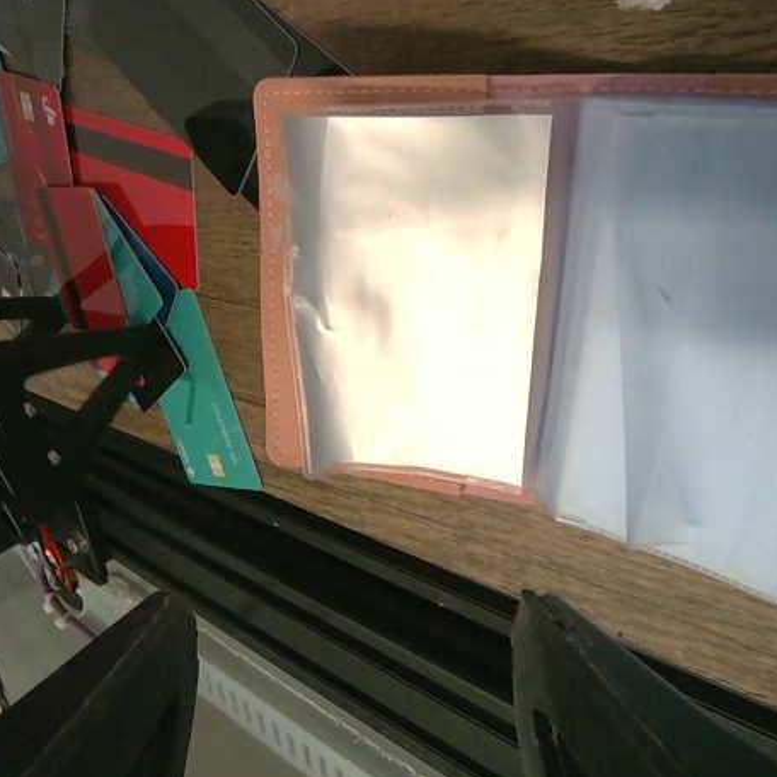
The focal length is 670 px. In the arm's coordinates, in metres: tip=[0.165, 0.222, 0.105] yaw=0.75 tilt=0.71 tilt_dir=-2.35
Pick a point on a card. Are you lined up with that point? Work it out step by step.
Card: at (137, 166)
Spot straight below the gripper: (588, 421)
Offset right in the image ≈ -0.179 m
Offset up in the image ≈ 0.040 m
Image right, in the arm's axes = (cos(yaw), sin(yaw)) = (cos(0.75), sin(0.75)) = (0.732, 0.682)
Image up, in the arm's axes = (-sin(yaw), cos(yaw)) = (-0.682, 0.732)
Move = offset right × image right + offset up × image up = -0.179 × (0.732, 0.682) + 0.040 × (-0.682, 0.732) = (-0.158, -0.093) m
Target = tip + move = (0.165, 0.222) + (-0.158, -0.093) = (0.007, 0.129) m
Length of the move = √((-0.158)² + (-0.093)²) = 0.183 m
Lined up (within 0.02 m)? 0.183 ≥ 0.02, so no
